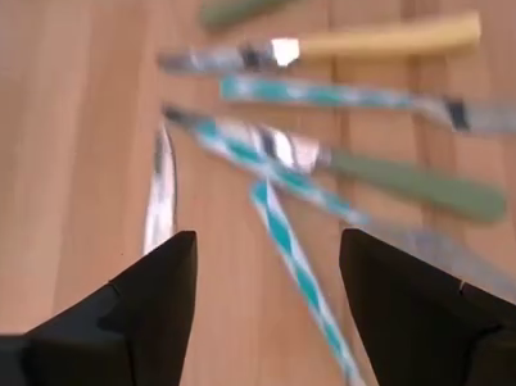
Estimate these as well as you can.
Suppose the gripper picks items starting from the bottom of the frame and working up. Which of the silver blade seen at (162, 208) or the yellow handle does it pick first?
[a] the yellow handle
[b] the silver blade
b

If a sheet slid horizontally across the camera's lens and covered the yellow handle before the silver blade, which side did it come in from, right or left?
[a] left
[b] right
b

Scanning the photo from right to left, which object comes up first: the yellow handle or the silver blade?
[a] the silver blade
[b] the yellow handle
b

